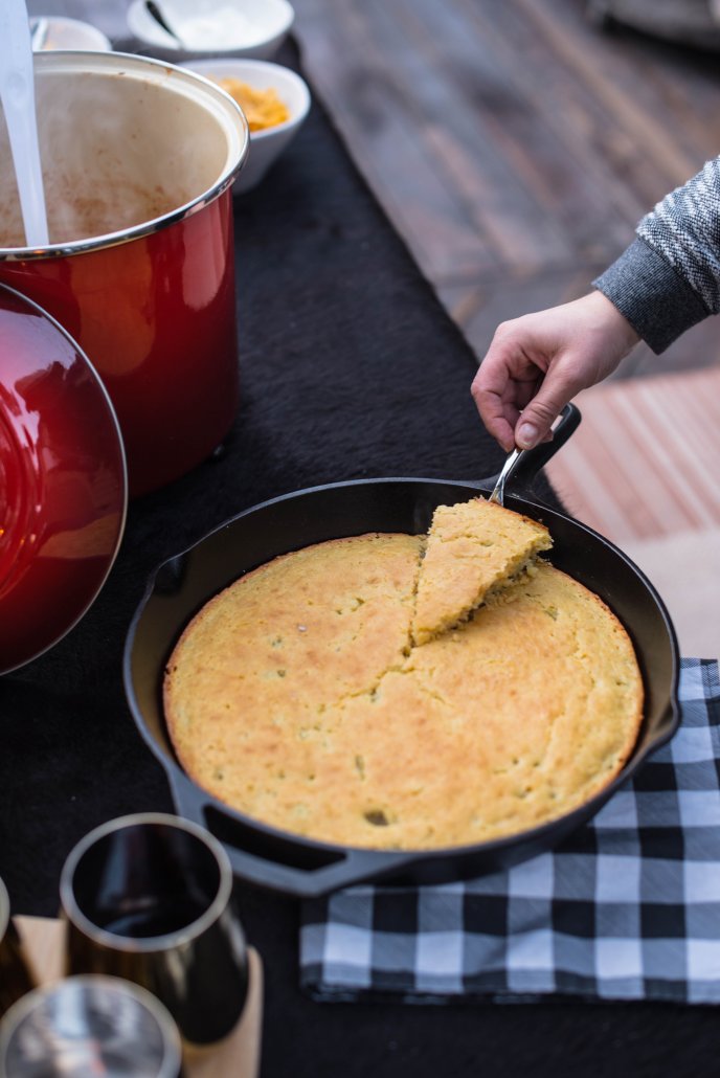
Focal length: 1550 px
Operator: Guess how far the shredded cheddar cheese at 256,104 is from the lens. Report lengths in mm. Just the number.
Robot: 1476
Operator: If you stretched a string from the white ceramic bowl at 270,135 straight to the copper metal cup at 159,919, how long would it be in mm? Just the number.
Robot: 832
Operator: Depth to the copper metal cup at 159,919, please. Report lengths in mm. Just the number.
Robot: 828
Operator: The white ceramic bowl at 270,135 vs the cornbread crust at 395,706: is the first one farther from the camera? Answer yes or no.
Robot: yes
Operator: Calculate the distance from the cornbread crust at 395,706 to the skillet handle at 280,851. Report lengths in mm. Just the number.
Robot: 137
